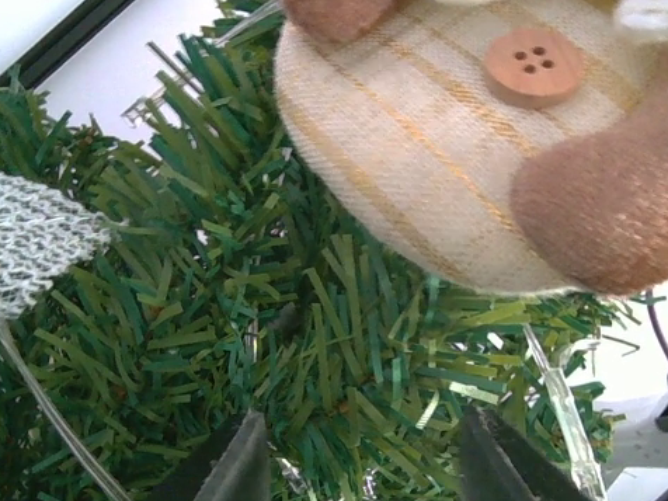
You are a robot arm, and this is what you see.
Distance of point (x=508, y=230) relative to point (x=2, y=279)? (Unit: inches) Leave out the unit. 3.5
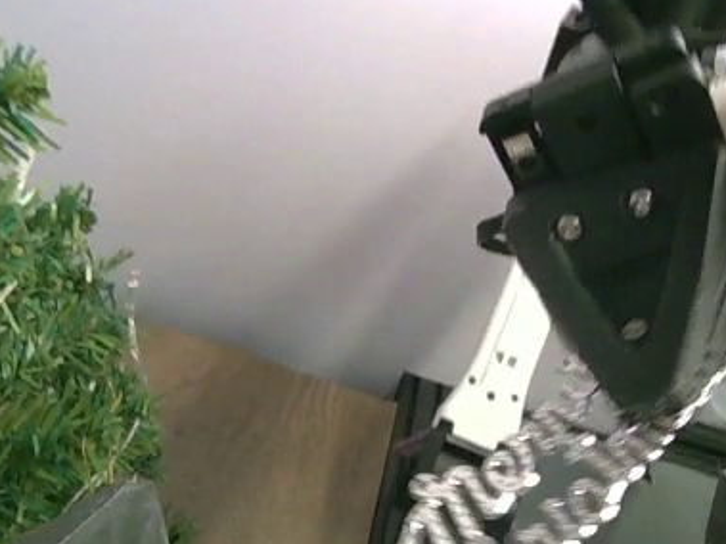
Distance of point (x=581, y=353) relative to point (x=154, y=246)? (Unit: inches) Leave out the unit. 30.9
